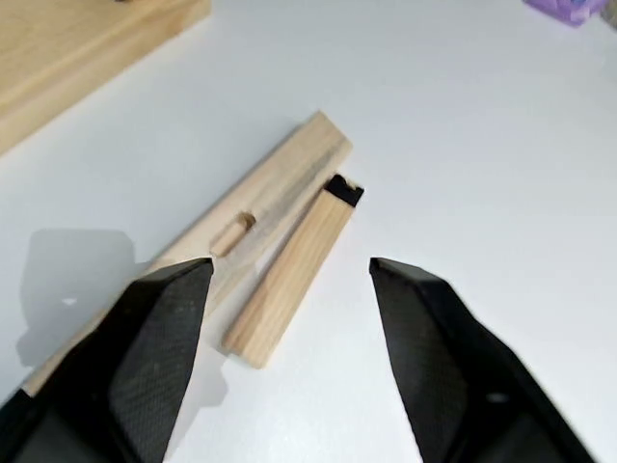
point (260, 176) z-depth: 164 millimetres
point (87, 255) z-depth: 141 millimetres
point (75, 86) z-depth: 157 millimetres
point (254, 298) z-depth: 147 millimetres
